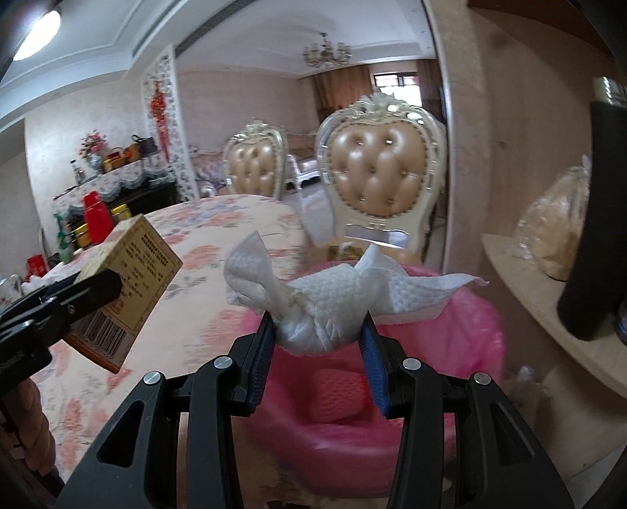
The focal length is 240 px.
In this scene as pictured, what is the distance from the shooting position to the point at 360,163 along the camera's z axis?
2.890 ft

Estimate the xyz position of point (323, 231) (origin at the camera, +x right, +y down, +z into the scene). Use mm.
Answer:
(77, -288, 2564)

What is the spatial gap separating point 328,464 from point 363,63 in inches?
212.28

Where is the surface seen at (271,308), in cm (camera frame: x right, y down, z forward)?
(-2.0, 2.3, 11.0)

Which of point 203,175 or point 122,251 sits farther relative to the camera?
point 203,175

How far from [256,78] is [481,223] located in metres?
5.00

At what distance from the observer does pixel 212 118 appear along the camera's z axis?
3152 millimetres

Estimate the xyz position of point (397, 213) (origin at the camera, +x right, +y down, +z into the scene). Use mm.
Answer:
(321, -178, 897)

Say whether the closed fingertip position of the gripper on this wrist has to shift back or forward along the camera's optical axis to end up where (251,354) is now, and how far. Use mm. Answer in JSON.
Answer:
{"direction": "back", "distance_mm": 46}

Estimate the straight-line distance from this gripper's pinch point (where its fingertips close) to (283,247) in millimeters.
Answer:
293

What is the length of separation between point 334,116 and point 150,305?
1.02 metres

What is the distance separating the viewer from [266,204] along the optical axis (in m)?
0.70

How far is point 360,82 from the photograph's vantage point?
417.1 centimetres

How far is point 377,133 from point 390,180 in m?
0.20

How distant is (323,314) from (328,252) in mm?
618

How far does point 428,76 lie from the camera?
3293mm

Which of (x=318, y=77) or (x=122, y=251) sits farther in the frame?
(x=318, y=77)

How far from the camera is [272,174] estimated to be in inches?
50.29

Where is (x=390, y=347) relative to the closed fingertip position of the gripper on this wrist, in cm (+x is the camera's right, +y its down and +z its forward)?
(2.9, -0.1, -3.9)

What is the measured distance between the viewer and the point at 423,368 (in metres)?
0.07

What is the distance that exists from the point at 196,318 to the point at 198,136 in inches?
148.20

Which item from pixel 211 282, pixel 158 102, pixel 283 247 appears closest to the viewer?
pixel 211 282

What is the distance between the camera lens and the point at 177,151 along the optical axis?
87.03 inches

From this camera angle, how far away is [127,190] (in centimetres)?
206.5

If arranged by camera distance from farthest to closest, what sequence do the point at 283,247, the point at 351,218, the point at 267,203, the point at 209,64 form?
the point at 209,64
the point at 351,218
the point at 267,203
the point at 283,247

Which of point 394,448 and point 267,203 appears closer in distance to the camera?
point 394,448

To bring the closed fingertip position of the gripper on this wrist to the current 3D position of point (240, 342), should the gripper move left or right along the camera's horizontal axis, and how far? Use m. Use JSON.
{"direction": "left", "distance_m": 0.032}
